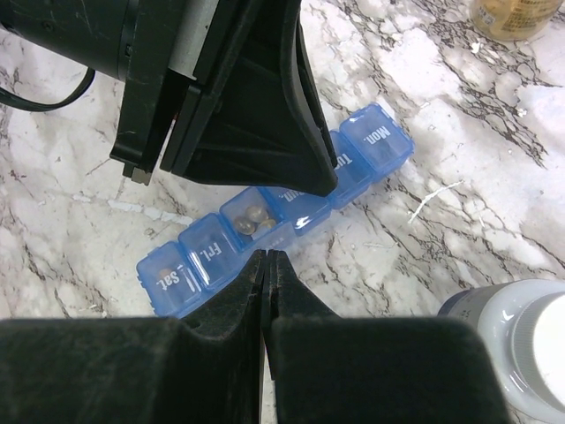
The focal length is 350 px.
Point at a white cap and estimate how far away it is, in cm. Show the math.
Location: (538, 336)
Endpoints: (538, 299), (538, 396)
Apparent size = 396 - 299 = 97 px
Physical size ≈ 3.0 cm
Distance = focal length × physical size / apparent size = 350 × 3.0 / 97 = 10.8 cm
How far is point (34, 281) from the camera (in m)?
0.223
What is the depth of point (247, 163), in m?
0.160
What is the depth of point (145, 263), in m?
0.184
